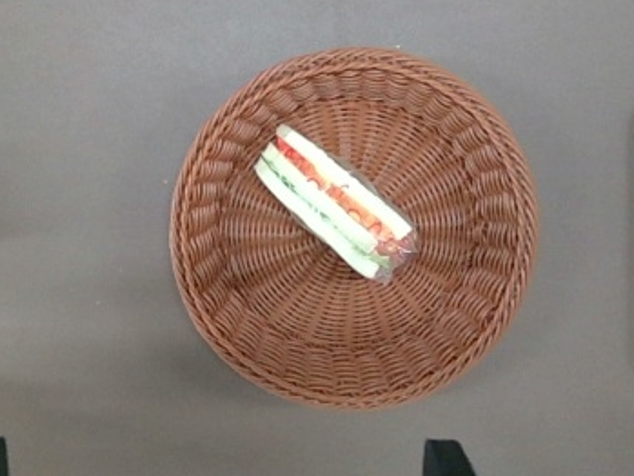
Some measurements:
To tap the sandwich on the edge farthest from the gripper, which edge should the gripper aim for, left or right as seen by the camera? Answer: Right
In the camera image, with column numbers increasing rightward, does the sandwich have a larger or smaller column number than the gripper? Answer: Larger
